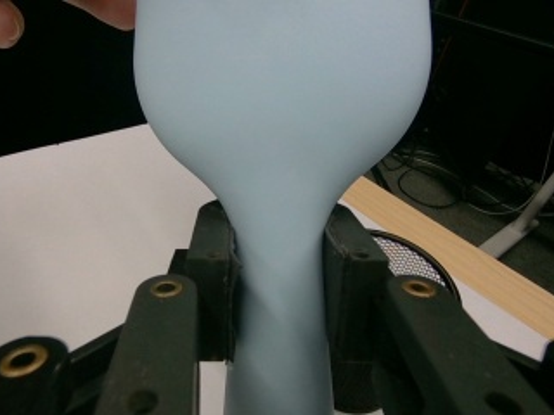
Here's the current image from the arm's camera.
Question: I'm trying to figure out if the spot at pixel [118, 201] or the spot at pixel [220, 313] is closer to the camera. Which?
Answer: The spot at pixel [220, 313].

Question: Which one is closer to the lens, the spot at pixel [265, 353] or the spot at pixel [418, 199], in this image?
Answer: The spot at pixel [265, 353].

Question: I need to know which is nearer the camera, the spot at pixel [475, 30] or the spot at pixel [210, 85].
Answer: The spot at pixel [210, 85].

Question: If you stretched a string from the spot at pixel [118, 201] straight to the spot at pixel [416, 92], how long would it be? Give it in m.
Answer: 0.376 m.

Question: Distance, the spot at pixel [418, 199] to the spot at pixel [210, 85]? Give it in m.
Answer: 1.739 m.

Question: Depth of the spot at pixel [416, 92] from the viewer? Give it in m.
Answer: 0.076 m.

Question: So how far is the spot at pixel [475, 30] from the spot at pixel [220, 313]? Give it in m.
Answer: 1.142 m.

